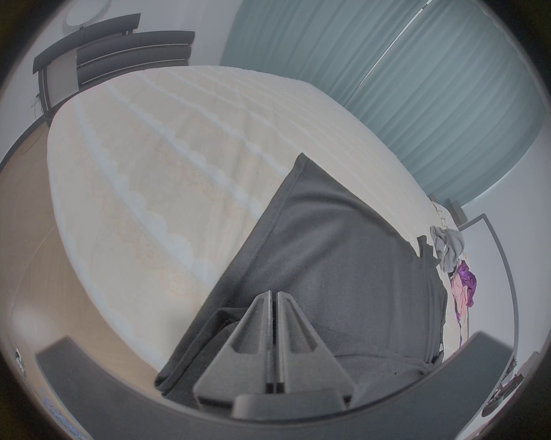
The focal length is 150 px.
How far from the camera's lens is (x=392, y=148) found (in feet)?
3.686

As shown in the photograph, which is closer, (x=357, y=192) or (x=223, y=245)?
(x=223, y=245)

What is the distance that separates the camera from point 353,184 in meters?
0.255

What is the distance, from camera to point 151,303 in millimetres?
77

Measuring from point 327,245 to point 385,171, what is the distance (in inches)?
18.97

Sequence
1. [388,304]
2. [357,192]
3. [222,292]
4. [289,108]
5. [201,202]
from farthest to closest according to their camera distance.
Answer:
[289,108]
[357,192]
[388,304]
[201,202]
[222,292]

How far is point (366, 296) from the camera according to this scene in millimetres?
148

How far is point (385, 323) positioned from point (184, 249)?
9.68 inches

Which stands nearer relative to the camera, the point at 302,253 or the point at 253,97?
the point at 302,253

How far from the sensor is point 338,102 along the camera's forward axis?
111.1cm

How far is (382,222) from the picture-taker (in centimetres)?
23.0

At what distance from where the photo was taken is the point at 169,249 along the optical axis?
0.098 meters

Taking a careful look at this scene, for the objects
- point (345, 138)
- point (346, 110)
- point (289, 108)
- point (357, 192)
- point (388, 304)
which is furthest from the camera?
point (346, 110)

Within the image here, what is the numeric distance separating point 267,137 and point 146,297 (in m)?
0.240

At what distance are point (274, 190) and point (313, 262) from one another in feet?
0.294

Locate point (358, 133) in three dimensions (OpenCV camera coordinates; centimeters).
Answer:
(37.2, -38.6, 54.9)

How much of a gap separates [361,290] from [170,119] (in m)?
0.330

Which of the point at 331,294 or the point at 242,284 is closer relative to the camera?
the point at 242,284

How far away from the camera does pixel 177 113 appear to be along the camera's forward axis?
0.534ft

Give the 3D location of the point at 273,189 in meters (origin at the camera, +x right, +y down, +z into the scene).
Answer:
(-0.002, -0.035, 0.168)

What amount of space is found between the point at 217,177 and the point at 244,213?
49 mm

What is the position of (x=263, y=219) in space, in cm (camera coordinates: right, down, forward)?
(-1.1, -0.1, 14.2)

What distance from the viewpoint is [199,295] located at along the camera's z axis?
94 mm
